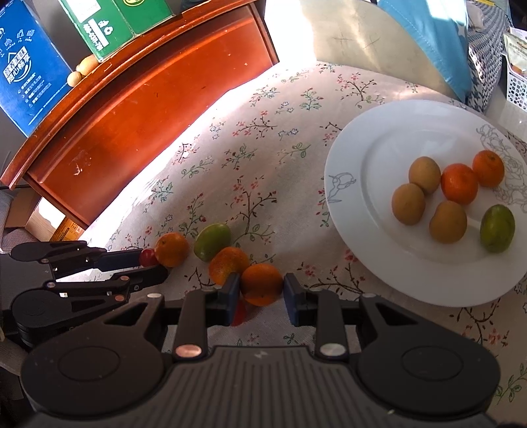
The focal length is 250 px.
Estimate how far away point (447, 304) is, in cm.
11.1
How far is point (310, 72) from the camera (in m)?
0.312
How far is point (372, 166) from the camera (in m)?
0.190
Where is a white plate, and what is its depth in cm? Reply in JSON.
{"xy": [370, 158], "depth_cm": 19.4}
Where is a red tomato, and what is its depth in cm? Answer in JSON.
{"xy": [147, 257], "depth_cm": 21.3}
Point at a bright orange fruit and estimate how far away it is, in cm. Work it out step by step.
Pixel: (231, 259)
Endpoints: (212, 279), (242, 251)
Size in pixels = sqrt((242 - 212)**2 + (279 - 251)**2) = 41 px
Physical size ~ 3.0 cm
Depth = focal length * physical size / size in pixels = 250 * 3.0 / 41 = 18.3 cm
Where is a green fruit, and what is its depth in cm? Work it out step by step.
Pixel: (214, 236)
Endpoints: (195, 253), (229, 227)
Size in pixels = sqrt((229 - 195)**2 + (253 - 227)**2) = 43 px
Physical size ~ 3.6 cm
Depth = focal length * physical size / size in pixels = 250 * 3.6 / 43 = 20.9 cm
